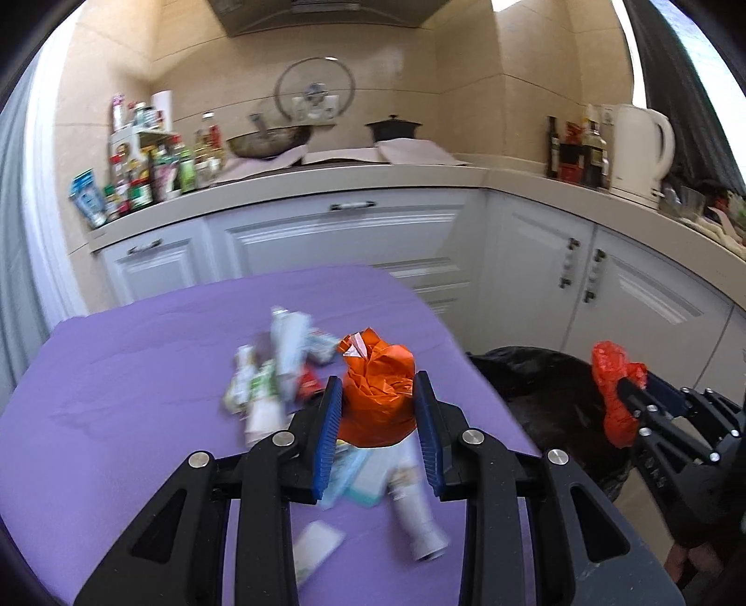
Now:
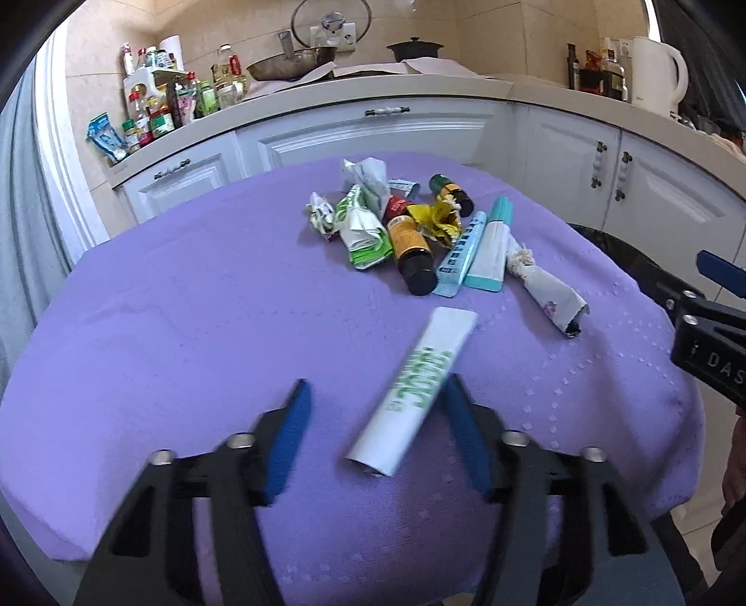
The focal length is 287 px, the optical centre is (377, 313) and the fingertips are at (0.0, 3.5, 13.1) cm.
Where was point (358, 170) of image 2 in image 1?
[281, 329]
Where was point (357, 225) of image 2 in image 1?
[258, 425]
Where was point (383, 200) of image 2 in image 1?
[293, 382]
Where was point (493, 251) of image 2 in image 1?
[378, 466]
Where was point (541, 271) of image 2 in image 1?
[414, 496]
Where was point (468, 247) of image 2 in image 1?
[355, 459]
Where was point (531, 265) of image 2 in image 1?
[410, 485]
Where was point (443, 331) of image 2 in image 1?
[309, 548]
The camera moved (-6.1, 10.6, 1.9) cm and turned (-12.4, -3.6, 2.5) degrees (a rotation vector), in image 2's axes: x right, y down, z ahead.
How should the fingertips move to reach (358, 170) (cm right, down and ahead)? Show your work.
Match in image 1: (281, 329)
Lens distortion: too large to triangulate
Estimated depth ~ 25.2 cm
Right of the camera ~ -1.8 cm
Down from the camera ~ -13.8 cm
Offset = (right, down, depth) - fingertips = (-1.8, -13.8, 25.2) - (0.0, 3.5, 13.1) = (-1.8, -17.3, 12.1) cm
Would closing now pinch that exact spot? no
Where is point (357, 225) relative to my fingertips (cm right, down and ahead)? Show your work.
Match in image 1: (258, 425)
Lens distortion: too large to triangulate
Estimated depth ~ 19.0 cm
Right of the camera ~ -1.3 cm
Down from the camera ~ -6.0 cm
Offset = (right, down, depth) - fingertips = (-1.3, -6.0, 19.0) - (0.0, 3.5, 13.1) = (-1.3, -9.5, 5.9) cm
Would closing now pinch that exact spot? no
